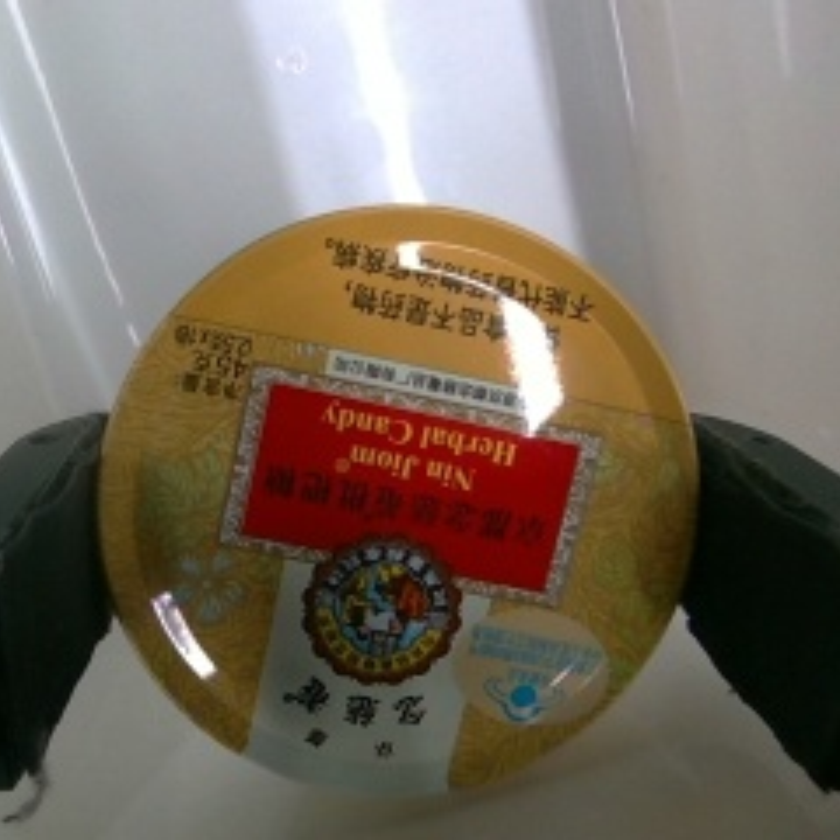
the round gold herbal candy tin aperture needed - 60 mm
